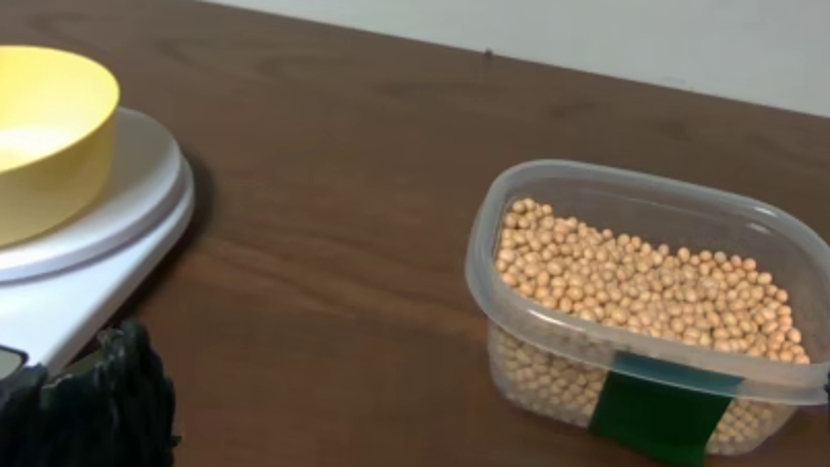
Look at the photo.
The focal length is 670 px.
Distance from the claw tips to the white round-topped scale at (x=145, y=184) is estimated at 29.0 centimeters.
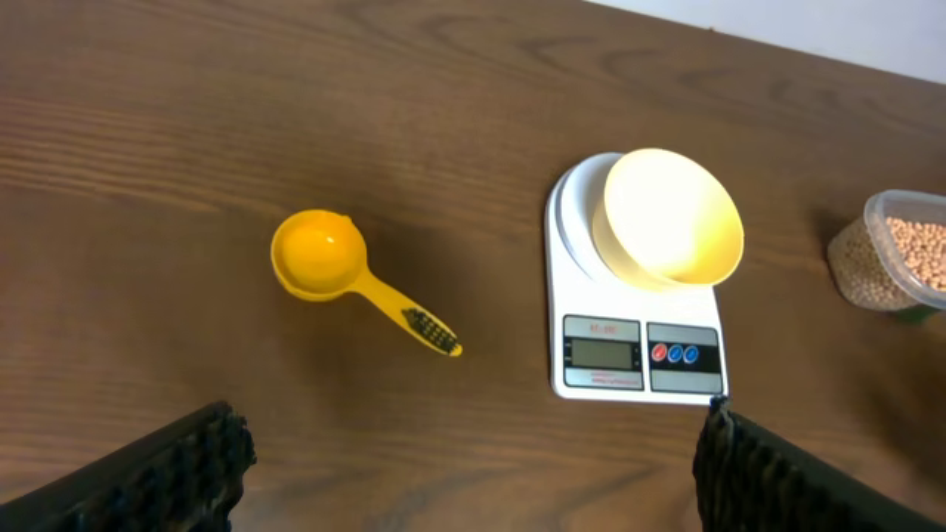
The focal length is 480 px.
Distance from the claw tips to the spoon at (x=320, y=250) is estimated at 29.1 centimeters.
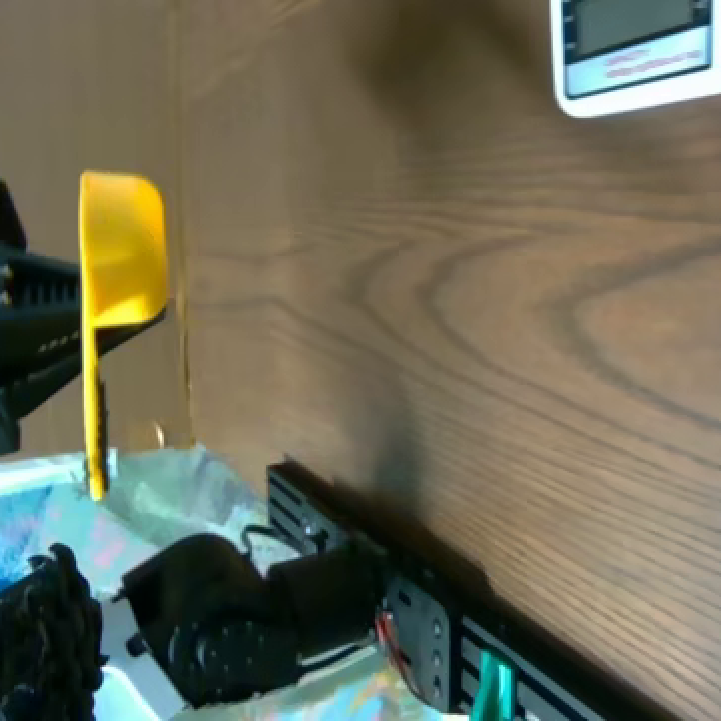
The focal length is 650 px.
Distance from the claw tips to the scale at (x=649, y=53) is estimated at 22.2 centimeters.
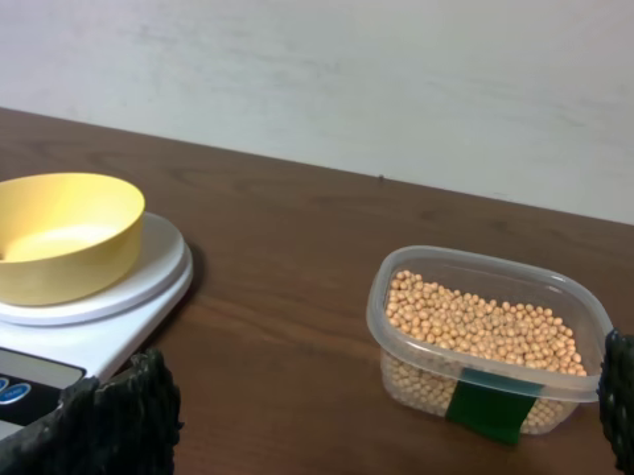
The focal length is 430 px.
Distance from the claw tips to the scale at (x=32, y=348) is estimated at 27.6 centimeters.
